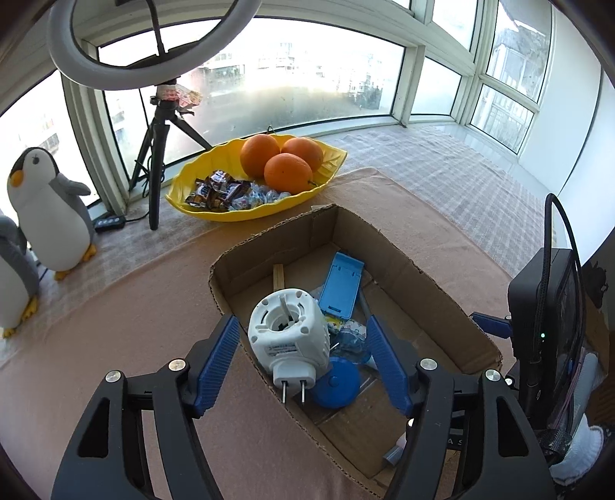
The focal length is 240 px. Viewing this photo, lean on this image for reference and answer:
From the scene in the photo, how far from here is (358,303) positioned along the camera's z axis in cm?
25.1

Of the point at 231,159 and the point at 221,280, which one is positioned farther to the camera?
the point at 231,159

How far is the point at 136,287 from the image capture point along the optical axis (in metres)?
0.245

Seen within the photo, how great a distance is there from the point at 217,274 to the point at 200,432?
15.4 cm

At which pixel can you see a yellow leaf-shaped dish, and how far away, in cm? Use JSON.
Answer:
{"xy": [215, 185], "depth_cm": 32.0}

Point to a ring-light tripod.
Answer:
(158, 150)

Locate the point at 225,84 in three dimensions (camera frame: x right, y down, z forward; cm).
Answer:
(-15.0, -33.0, 34.9)

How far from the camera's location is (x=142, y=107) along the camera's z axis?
0.275 metres

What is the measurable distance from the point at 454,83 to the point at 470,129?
0.314 metres

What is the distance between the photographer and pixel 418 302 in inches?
8.91

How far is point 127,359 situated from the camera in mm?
187

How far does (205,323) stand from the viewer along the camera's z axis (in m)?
0.228

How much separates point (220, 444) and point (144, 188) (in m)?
0.382

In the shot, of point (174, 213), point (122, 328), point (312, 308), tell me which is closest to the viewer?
point (312, 308)

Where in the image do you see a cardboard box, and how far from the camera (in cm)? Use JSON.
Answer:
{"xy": [414, 269], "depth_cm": 21.7}

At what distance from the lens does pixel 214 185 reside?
32.0 cm

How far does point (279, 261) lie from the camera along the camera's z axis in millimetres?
267

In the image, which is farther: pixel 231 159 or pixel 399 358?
pixel 231 159

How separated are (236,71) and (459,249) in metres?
0.517

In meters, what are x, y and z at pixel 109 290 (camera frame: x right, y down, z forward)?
(-0.259, 0.047, 0.236)
